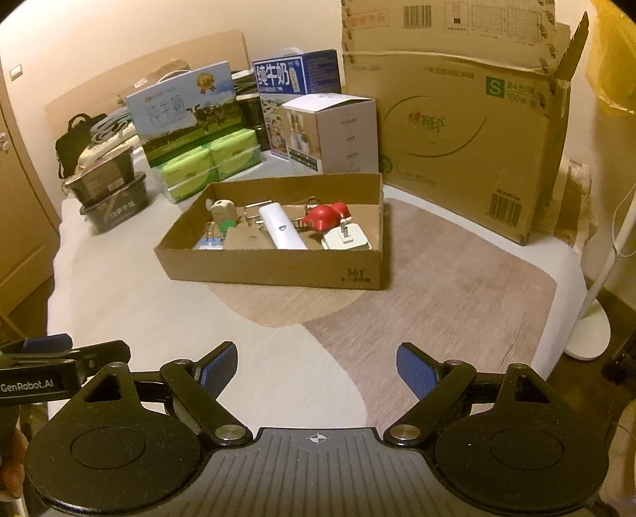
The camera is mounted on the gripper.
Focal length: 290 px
<question>In this image, which is closer: the beige gadget located at (221, 209) or the red toy located at (323, 218)?</question>
<answer>red toy</answer>
<question>what is distance between the shallow cardboard box located at (270, 267) and point (484, 64)
Give it in cm. Number only.</question>
<answer>41.0</answer>
<question>Which of point (161, 149) and the white product box located at (334, 133) is at the greater distance from the camera?</question>
<answer>point (161, 149)</answer>
<question>I need to know: is the large carton located at (457, 131) over 90 centimeters from the camera?</question>
<answer>No.</answer>
<question>Is the separation between point (347, 112) and the camera under 90 centimeters?</question>
<answer>Yes.</answer>
